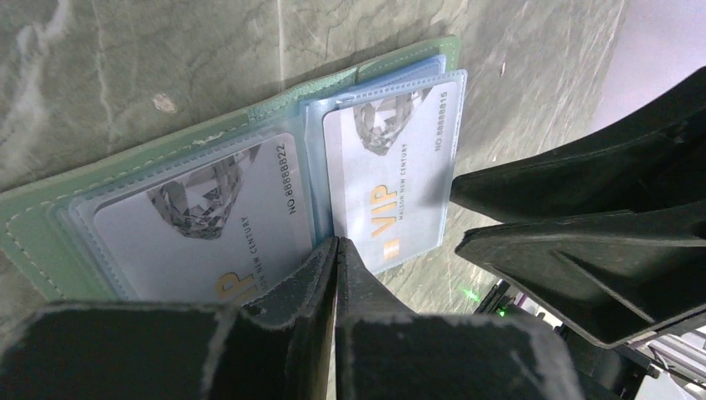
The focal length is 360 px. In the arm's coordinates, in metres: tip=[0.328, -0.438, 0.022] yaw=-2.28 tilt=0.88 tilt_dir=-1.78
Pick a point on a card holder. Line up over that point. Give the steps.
Card holder: pixel (42, 206)
Spot straight below the gripper: (326, 238)
Gap right in the picture ≈ -0.082 m
Gap up in the picture ≈ 0.050 m
Picture right, in the arm's axes = (cos(yaw), sin(yaw)) = (cos(-2.28), sin(-2.28)) = (-0.651, -0.759)
Picture up, in the arm's axes = (-sin(yaw), cos(yaw)) = (0.759, -0.651)
Move = gap right × picture right + gap up × picture up = -0.082 × (-0.651, -0.759) + 0.050 × (0.759, -0.651) = (0.091, 0.030) m
New position = tip + move = (0.328, -0.438) + (0.091, 0.030) = (0.419, -0.408) m
Length of the move = √(0.091² + 0.030²) = 0.096 m
Lined up before moving (within 0.02 m)? 0.096 ≥ 0.02, so no
